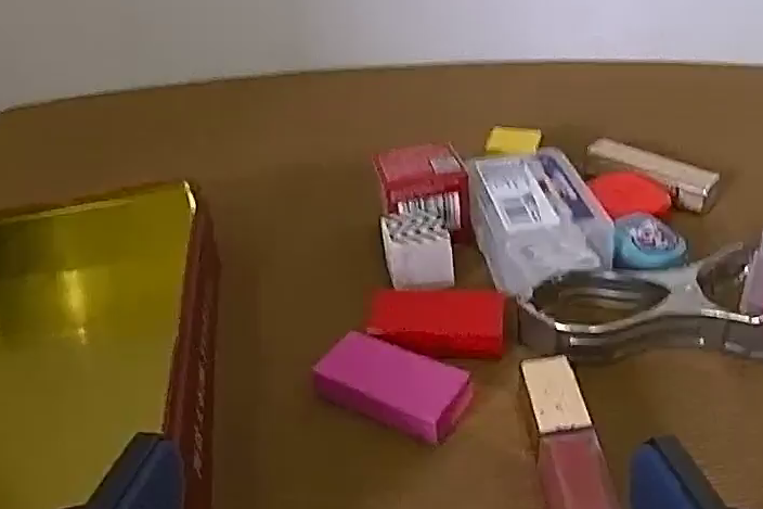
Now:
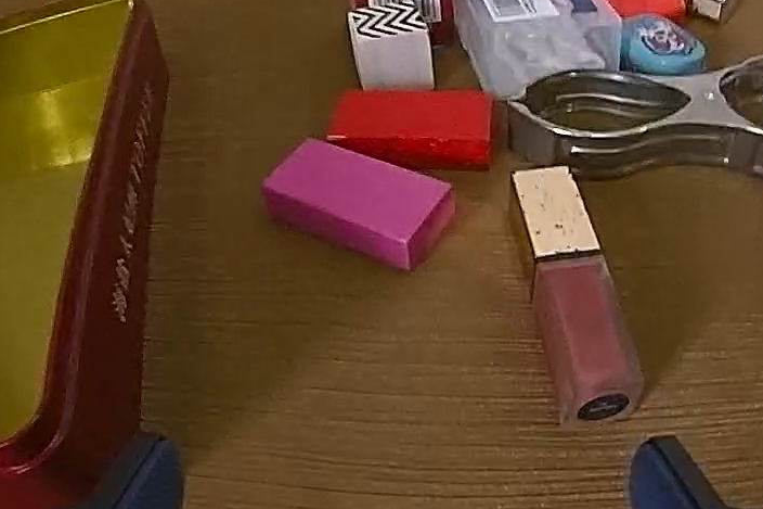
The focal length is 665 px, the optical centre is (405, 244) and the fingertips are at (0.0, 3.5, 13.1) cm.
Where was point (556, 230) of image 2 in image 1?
[556, 410]
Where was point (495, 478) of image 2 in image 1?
out of view
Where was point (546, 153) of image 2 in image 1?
[549, 345]
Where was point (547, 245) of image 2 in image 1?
[549, 423]
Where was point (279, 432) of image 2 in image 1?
out of view
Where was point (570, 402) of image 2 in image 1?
out of view
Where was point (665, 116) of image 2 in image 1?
[650, 308]
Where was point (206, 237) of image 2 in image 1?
[261, 414]
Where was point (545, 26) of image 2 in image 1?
[549, 232]
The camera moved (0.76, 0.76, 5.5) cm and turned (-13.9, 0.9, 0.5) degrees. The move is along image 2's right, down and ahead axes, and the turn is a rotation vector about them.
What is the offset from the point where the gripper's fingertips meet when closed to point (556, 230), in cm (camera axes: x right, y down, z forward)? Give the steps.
In image 1: (556, 410)
Lens distortion: too large to triangulate
Estimated depth ~ 22.6 cm
Right of the camera = (x - centre x) * depth / focal length = (556 - 405) * 22.6 / 665 = 5.1 cm
Down from the camera = (y - centre y) * depth / focal length = (230 - 244) * 22.6 / 665 = -0.5 cm
From the fingertips = (right, down, depth) - fingertips = (5.1, -0.5, 22.6) - (0.0, 3.5, 13.1) = (5.1, -4.0, 9.5) cm
Between the fingers? no
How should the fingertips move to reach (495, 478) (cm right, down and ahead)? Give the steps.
In image 1: out of view, so can't triangulate
Estimated depth ~ 19.3 cm
Right of the camera ~ 2.8 cm
Down from the camera ~ 7.1 cm
From the fingertips = (right, down, depth) - fingertips = (2.8, 7.1, 19.3) - (0.0, 3.5, 13.1) = (2.8, 3.6, 6.2) cm
Between the fingers? no
